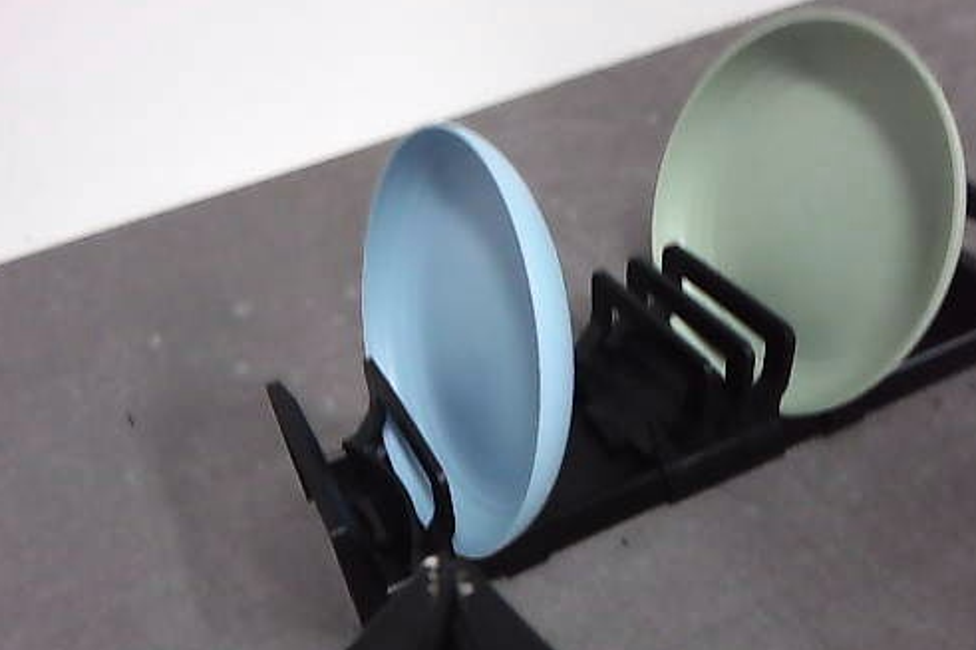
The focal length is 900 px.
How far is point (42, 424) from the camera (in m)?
0.59
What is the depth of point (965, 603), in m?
0.40
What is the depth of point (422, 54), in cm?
80.6
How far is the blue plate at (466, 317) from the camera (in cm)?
40.4
